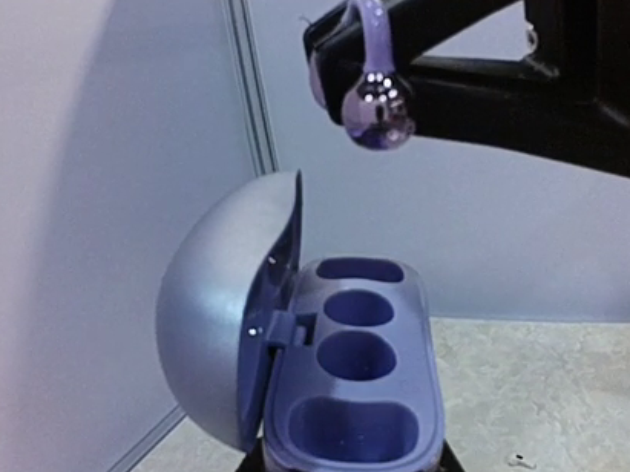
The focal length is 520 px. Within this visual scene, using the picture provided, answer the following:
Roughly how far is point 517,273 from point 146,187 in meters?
0.581

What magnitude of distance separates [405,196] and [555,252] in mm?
258

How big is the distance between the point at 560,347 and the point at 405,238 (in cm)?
31.7

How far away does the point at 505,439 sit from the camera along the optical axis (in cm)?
53.9

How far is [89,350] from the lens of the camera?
1.982ft

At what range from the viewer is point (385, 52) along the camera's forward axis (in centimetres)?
8.2

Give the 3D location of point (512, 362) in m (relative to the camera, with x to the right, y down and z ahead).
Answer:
(0.266, 0.176, 0.664)

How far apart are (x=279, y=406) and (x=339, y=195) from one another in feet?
2.708

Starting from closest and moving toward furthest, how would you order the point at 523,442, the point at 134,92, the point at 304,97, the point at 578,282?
the point at 523,442 < the point at 134,92 < the point at 578,282 < the point at 304,97

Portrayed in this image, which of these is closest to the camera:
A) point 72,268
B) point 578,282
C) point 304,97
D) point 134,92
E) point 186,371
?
point 186,371

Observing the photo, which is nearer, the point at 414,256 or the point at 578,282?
the point at 578,282

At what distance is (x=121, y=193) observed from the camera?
2.138 feet

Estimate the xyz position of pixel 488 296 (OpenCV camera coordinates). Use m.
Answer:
(0.288, 0.104, 0.836)

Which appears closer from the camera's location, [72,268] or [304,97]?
[72,268]

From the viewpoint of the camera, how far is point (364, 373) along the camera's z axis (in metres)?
0.090

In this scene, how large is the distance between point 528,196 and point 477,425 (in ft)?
1.163

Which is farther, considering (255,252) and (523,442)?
(523,442)

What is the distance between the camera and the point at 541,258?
76.8 centimetres

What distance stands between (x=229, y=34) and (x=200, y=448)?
25.39 inches

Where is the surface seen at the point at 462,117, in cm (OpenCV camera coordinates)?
(2.7, -2.2, 9.2)

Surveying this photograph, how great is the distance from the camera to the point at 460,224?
809mm

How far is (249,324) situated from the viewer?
0.077 m

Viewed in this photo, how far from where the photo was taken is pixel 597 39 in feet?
0.293
